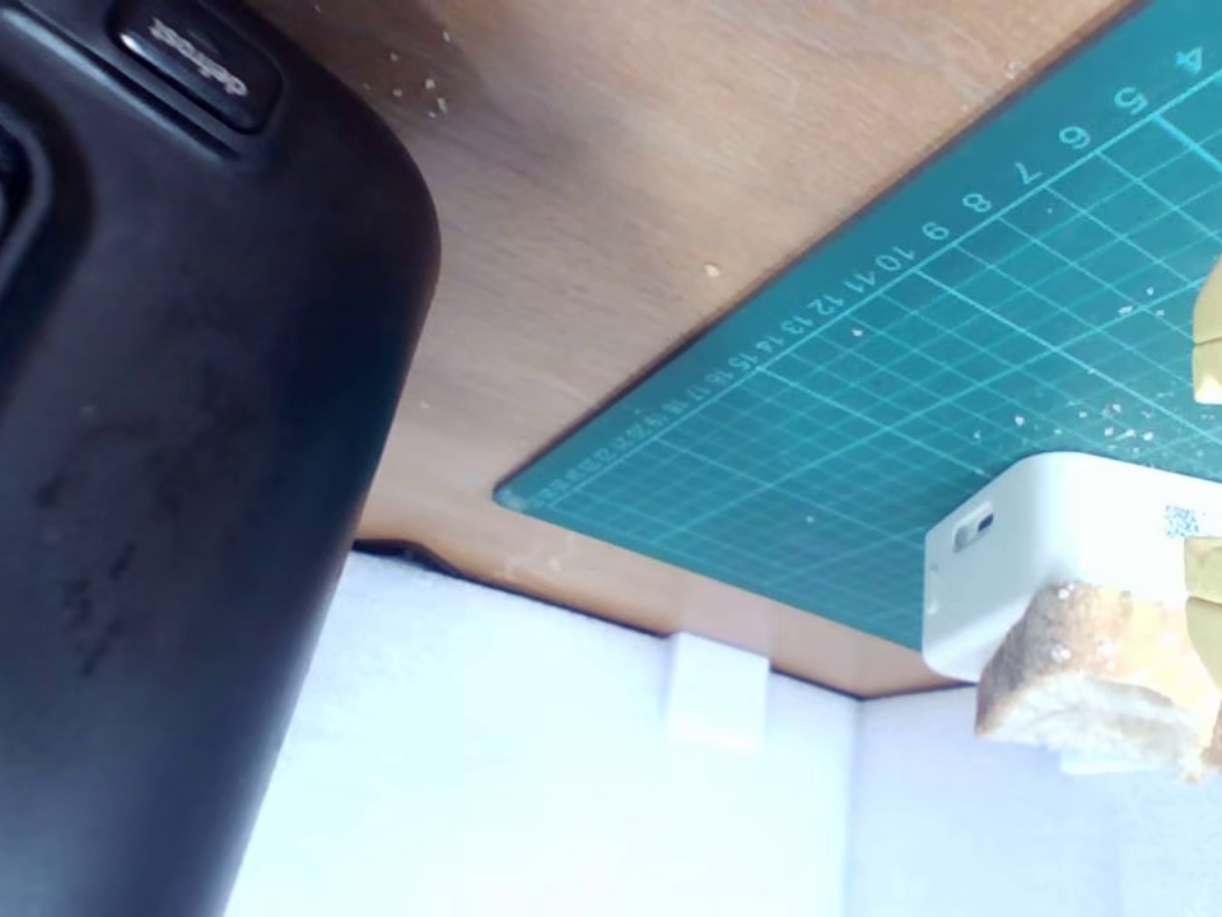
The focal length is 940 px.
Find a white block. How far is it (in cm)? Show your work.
Position in the image: (716, 673)
Endpoints: (710, 744), (719, 643)
Apparent size = √((719 − 710)² + (744 − 643)²) = 101 px
Actual size ≈ 6.8 cm
Depth = focal length × actual size / apparent size = 940 × 6.8 / 101 = 63.3 cm
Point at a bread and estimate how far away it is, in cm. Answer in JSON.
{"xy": [1095, 683], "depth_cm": 32.1}
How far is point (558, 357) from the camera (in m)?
0.359
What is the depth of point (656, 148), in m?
0.257
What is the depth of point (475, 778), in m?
0.562
